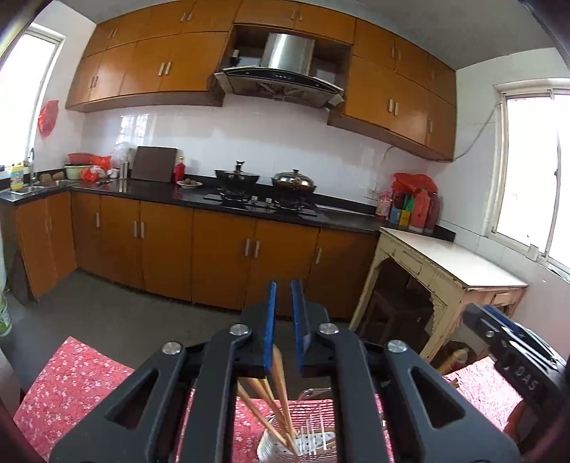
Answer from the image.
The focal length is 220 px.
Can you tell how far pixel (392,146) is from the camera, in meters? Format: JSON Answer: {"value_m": 1.740}
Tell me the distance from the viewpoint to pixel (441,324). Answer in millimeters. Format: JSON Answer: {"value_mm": 633}
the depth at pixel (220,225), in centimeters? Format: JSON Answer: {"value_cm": 123.7}
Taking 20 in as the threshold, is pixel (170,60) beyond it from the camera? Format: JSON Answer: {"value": true}
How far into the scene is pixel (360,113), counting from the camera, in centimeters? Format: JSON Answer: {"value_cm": 129.2}
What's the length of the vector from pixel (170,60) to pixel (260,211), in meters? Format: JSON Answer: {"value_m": 1.325}
